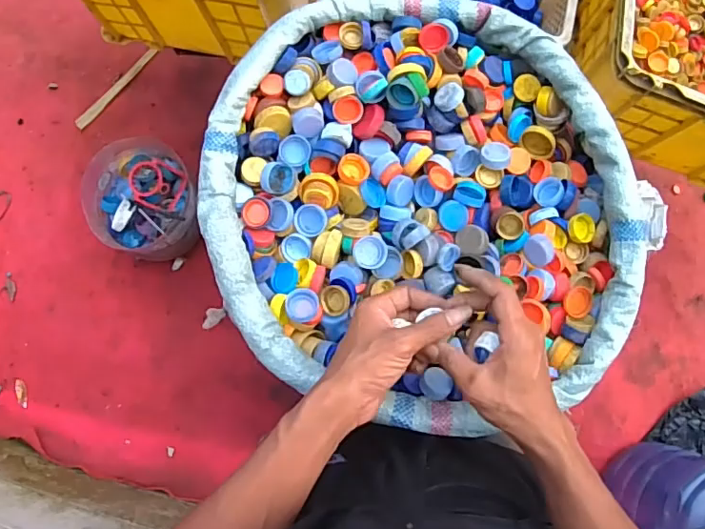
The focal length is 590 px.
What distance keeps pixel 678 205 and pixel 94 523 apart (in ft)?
5.155

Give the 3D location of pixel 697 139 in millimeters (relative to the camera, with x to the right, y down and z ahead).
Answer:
(538, -192, 784)

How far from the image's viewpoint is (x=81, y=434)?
1344mm

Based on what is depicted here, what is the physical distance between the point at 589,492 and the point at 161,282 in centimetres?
118.5

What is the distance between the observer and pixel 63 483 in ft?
3.785

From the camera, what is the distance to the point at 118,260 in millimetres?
1378

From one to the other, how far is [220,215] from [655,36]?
85.1 cm

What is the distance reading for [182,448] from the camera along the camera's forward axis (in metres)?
1.359

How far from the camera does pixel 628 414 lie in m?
1.300

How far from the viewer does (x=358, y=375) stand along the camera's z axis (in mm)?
434

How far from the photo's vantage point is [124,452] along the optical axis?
4.352ft

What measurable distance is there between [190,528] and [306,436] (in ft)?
0.382

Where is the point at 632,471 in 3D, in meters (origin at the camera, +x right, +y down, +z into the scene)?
(0.622, 0.471, 1.144)

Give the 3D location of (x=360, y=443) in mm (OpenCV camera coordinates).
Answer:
(8, 178, 564)

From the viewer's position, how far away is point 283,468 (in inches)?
16.44

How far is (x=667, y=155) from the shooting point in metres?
0.904
